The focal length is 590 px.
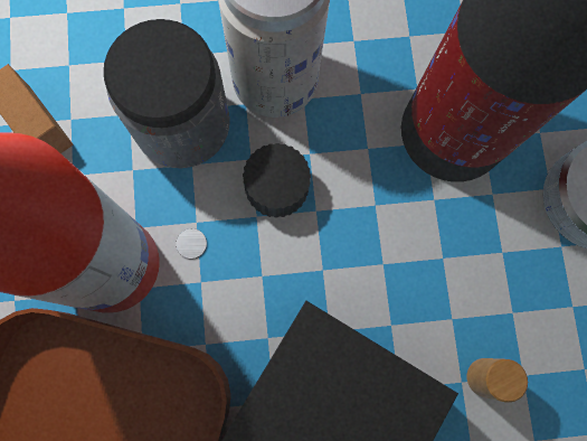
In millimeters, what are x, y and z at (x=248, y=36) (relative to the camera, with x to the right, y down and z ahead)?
(-28, -113, 365)

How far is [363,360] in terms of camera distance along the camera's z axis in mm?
388

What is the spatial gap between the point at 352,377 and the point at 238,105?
239 millimetres

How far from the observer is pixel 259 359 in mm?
446

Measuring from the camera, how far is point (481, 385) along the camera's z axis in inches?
16.35

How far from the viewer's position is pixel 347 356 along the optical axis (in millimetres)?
388

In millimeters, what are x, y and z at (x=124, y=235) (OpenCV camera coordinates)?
(-103, 9, 356)

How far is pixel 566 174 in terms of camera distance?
447 millimetres

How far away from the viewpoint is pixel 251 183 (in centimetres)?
44.3

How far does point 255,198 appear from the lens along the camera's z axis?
17.35 inches

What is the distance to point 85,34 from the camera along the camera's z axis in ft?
1.638

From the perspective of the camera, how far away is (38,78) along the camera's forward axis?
1.606ft

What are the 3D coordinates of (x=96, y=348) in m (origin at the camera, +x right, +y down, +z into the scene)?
(-0.149, 0.097, 0.441)

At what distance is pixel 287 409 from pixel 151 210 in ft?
0.629
